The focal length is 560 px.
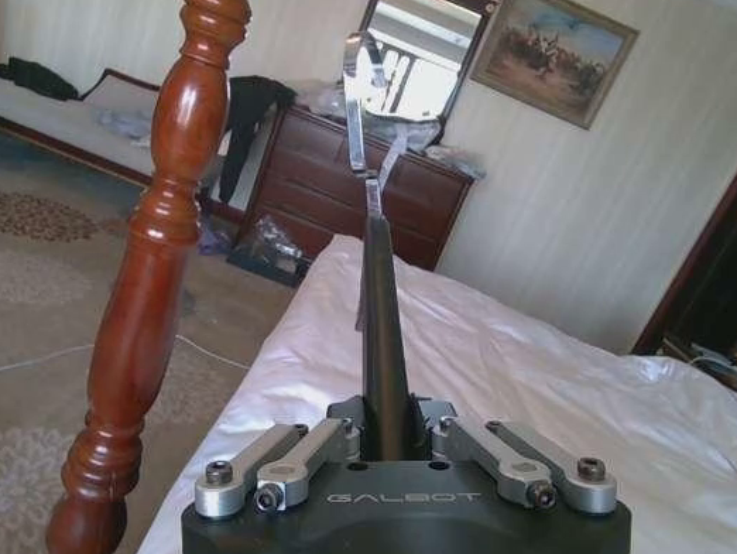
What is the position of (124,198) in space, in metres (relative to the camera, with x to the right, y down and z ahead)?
(-1.458, -0.469, 3.298)

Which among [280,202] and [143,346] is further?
[280,202]

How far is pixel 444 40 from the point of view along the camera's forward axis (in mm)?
3391

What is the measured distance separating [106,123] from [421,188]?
180.8cm

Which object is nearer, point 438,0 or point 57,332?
point 57,332

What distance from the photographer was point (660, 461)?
3.748 ft

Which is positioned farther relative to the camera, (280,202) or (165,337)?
(280,202)

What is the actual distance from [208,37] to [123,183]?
10.728ft

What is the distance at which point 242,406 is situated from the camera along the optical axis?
2.566 feet

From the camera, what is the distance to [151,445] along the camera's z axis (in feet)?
4.959

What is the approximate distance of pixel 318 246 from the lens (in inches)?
130.68

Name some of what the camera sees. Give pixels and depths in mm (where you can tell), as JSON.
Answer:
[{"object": "bed", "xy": [538, 406], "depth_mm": 1150}, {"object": "hanger", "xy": [383, 322]}]

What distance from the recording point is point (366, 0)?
11.120 ft

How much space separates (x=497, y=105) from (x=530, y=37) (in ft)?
1.402

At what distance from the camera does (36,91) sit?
10.870ft

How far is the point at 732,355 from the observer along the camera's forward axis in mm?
2580

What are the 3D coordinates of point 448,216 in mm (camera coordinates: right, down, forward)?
(462, -347, 3249)

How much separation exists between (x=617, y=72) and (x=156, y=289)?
11.558ft
